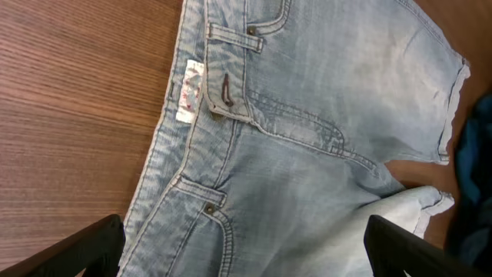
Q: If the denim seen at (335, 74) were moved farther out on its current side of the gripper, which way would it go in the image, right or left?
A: Right.
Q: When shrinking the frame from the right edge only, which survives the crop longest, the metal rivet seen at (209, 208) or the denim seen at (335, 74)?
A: The metal rivet.
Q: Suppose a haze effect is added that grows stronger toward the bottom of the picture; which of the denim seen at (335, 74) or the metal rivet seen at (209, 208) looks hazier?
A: The metal rivet.
